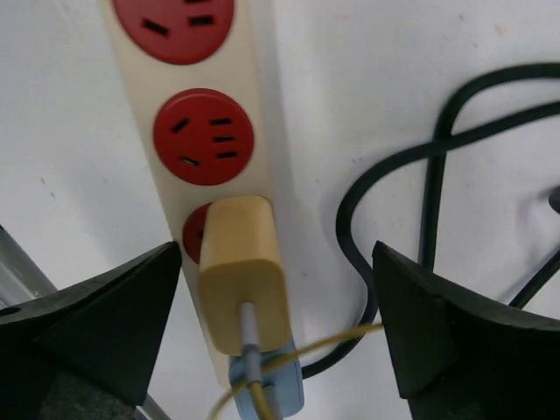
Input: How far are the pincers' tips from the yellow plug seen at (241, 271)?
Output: About 4.4 centimeters
